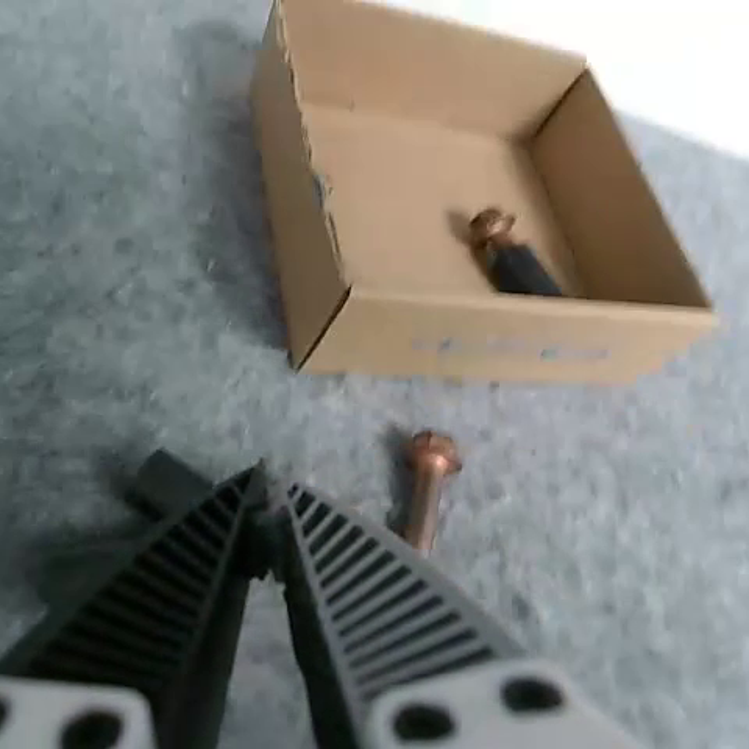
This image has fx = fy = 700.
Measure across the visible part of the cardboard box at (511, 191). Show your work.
Physical size ≈ 15.9 cm
Edges: (265, 186), (652, 195)
Size in the image = √((652 - 265)² + (195 - 186)²) = 387 px
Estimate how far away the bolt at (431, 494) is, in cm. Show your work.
Physical size ≈ 3.8 cm
Edges: (429, 551), (435, 433)
Size in the image = √((435 - 429)² + (551 - 433)²) = 118 px
Depth = focal length × physical size / size in the image = 700 × 3.8 / 118 = 22.5 cm
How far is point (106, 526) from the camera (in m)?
0.191
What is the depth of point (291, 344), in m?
0.243
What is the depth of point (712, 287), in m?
0.354
